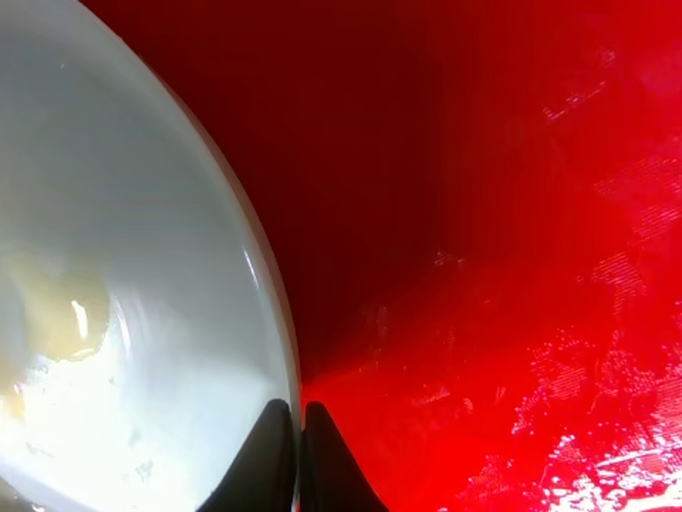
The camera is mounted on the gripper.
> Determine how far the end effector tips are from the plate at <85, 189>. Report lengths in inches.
2.9 in
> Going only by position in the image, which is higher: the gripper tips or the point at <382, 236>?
the point at <382, 236>
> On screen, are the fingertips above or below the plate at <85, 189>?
below
